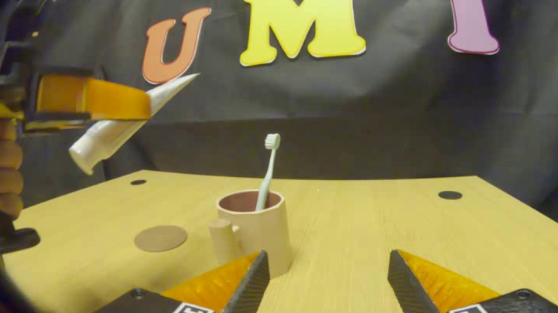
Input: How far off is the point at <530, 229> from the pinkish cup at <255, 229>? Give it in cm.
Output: 41.6 cm.
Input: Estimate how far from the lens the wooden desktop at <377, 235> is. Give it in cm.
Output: 33.7 cm.
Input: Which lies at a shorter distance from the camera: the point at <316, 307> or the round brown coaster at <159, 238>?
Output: The point at <316, 307>.
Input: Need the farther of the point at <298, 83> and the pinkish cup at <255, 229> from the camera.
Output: The point at <298, 83>.
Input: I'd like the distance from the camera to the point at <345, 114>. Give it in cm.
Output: 59.1 cm.
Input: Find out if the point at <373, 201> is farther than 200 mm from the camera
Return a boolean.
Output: True
